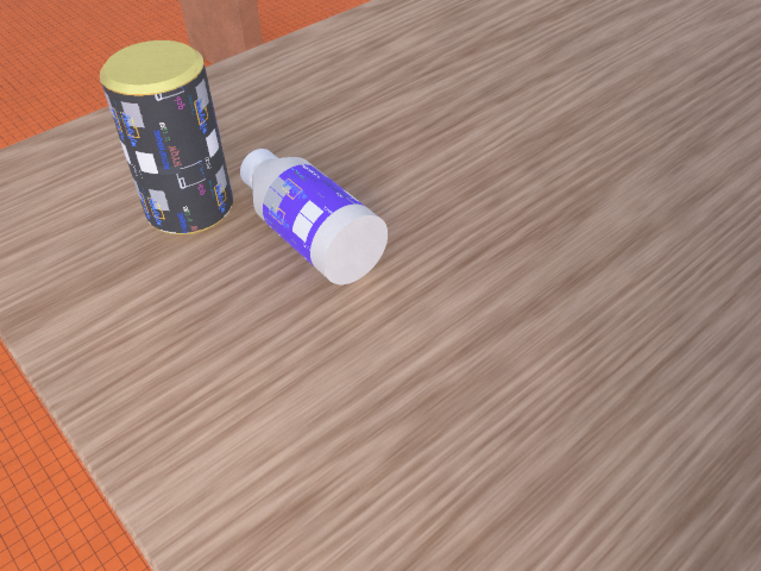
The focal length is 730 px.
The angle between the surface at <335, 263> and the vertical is 0°.
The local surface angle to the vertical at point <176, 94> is 1°.
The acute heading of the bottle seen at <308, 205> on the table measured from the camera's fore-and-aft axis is 37°.
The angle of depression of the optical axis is 45°.
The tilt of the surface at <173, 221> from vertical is 0°.
